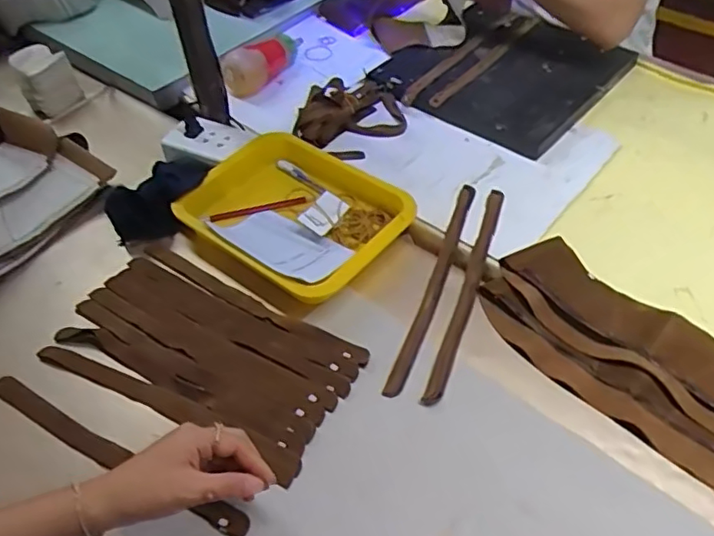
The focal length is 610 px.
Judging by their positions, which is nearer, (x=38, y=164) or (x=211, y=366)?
(x=211, y=366)

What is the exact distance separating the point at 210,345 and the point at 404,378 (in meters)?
0.202

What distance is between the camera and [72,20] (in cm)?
102.5

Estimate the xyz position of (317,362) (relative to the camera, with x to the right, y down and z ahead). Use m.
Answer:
(-0.040, 0.095, 0.616)

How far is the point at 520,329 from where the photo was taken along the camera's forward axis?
2.092 feet

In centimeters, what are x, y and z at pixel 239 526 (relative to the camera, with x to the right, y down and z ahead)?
(-9.9, 21.8, 51.6)

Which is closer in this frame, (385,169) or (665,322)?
(665,322)

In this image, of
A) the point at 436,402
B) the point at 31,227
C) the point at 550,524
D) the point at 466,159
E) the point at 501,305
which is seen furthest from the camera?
the point at 466,159

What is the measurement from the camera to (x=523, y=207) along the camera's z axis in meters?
0.748

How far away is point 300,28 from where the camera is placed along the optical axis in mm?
1041

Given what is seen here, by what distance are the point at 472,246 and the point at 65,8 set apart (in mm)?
817

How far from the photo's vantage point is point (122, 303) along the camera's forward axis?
677mm

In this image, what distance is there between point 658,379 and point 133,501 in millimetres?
462

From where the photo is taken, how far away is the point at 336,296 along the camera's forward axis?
26.43 inches

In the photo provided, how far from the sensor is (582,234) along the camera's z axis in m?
0.721

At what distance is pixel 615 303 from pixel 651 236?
128 millimetres

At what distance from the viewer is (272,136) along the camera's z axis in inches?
32.03

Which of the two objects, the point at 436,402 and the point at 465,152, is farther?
the point at 465,152

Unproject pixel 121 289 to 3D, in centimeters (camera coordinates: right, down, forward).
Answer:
(-26.8, 2.5, 69.8)

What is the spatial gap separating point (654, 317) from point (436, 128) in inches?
15.10

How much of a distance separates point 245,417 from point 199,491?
12.9 cm

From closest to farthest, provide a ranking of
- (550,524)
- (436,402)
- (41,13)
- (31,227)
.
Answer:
(550,524)
(436,402)
(31,227)
(41,13)

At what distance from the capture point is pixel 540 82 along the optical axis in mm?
875
